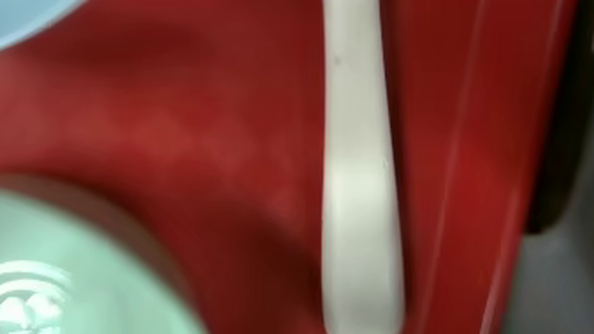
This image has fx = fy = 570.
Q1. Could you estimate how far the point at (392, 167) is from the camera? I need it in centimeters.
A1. 15.2 centimeters or so.

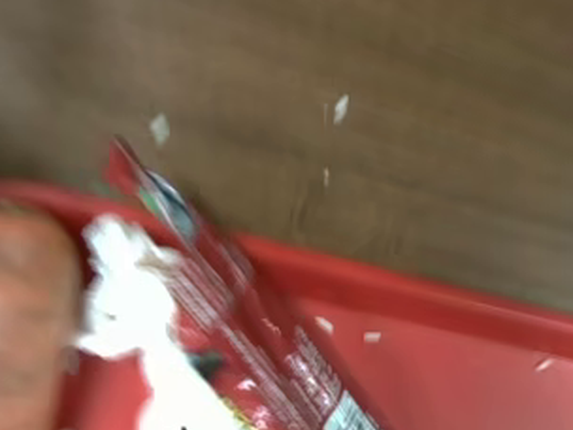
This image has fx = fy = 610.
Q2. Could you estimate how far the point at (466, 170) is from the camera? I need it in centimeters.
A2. 22.1 centimeters or so.

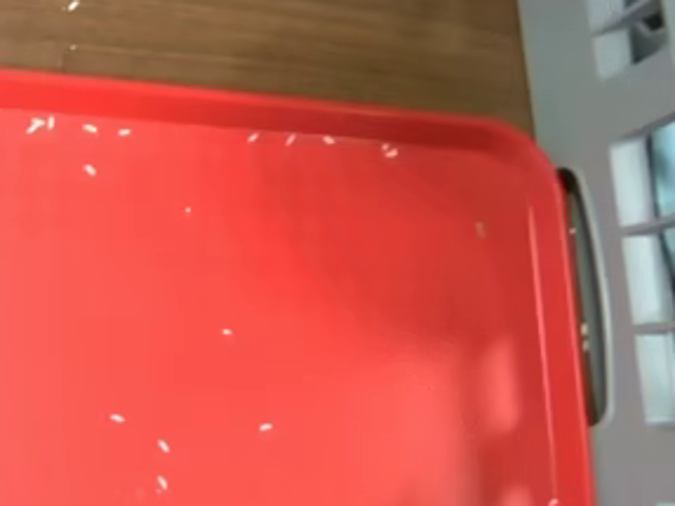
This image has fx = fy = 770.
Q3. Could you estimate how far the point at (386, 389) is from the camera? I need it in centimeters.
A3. 41.0 centimeters or so.

